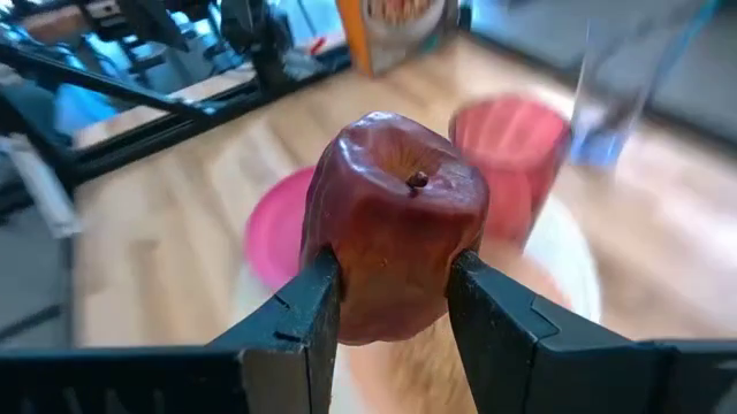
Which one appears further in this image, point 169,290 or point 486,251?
point 169,290

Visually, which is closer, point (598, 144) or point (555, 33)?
point (598, 144)

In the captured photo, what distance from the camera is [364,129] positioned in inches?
4.14

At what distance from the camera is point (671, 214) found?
0.376m

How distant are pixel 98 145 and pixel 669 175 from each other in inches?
32.90

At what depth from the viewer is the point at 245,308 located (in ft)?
1.311

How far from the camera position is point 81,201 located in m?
0.585

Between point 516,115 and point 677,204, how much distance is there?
0.223 meters

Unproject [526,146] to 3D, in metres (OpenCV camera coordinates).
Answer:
(0.138, -0.053, 0.321)

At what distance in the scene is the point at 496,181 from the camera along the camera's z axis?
0.269 meters

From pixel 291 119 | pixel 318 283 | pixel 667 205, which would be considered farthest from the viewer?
pixel 291 119

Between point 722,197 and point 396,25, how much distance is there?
0.499 metres

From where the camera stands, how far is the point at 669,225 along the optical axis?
1.210 feet

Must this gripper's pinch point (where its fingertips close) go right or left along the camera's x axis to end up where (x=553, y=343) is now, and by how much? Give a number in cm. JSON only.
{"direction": "right", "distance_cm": 1.9}

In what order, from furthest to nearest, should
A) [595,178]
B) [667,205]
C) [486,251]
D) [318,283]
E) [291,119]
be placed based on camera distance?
[291,119] > [595,178] > [667,205] > [486,251] > [318,283]

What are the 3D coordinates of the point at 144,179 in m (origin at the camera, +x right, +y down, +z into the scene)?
(-0.354, -0.045, 0.590)

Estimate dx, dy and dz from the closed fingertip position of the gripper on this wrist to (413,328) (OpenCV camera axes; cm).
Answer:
(0.4, 1.8, 0.2)

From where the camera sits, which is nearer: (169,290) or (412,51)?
(169,290)

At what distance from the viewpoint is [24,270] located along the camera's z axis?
1.669 feet

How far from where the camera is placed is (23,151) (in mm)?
513

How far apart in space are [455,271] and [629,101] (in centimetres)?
41.2

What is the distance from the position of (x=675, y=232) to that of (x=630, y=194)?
0.057 meters

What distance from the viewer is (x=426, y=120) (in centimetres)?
54.9

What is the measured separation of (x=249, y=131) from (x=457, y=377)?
1.627ft

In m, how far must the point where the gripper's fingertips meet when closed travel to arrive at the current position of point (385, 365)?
0.237

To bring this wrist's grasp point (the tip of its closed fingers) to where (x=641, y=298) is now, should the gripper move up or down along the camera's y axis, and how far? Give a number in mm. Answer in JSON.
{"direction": "down", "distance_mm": 63}

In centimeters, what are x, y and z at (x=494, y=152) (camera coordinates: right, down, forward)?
(11.7, -5.1, 34.3)
